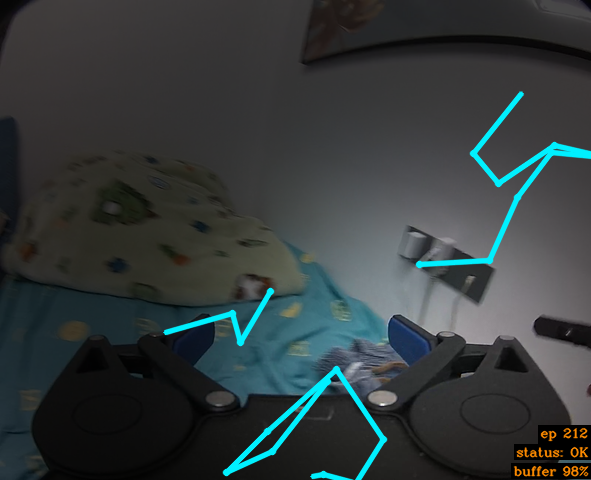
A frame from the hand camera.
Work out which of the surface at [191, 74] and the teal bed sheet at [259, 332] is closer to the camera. The teal bed sheet at [259, 332] sits closer.
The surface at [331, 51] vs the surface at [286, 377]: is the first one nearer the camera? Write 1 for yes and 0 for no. 0
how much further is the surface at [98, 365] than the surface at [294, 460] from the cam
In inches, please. Looks like 1.2 inches.
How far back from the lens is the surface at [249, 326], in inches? Depth: 22.1 inches.
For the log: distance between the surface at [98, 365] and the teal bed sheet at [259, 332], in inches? About 19.1 inches.
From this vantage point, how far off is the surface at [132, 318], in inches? Around 19.1 inches.
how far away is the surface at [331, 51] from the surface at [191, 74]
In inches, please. Somewhere around 25.0 inches.
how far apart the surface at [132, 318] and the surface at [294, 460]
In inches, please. Best guess: 22.7 inches.
